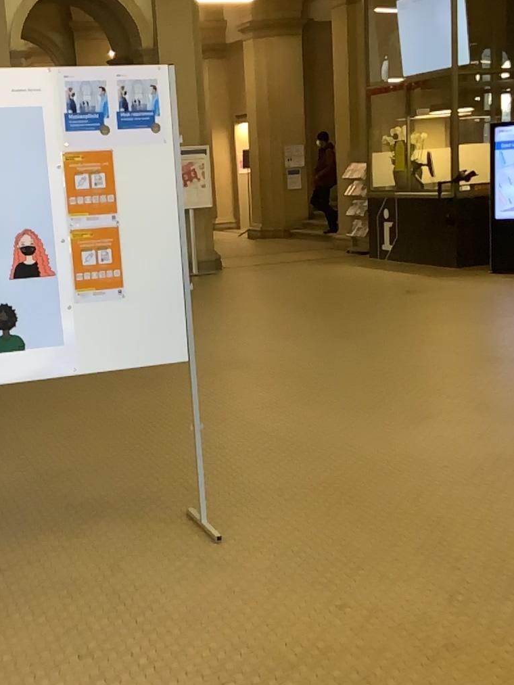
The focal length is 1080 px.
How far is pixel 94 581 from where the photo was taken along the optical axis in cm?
402

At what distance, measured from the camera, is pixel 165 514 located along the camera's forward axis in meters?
4.66

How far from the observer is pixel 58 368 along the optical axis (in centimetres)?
422

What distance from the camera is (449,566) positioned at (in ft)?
13.1

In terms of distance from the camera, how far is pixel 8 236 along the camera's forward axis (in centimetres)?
414

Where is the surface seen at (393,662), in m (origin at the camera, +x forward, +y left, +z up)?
(3.28, -0.42, -0.97)

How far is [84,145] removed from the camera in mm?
4205

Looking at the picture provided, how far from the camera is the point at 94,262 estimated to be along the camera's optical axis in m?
4.28

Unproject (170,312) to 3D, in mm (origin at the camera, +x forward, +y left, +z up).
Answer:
(4421, 355, 123)

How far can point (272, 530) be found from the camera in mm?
4434

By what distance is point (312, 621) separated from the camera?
3.59 m
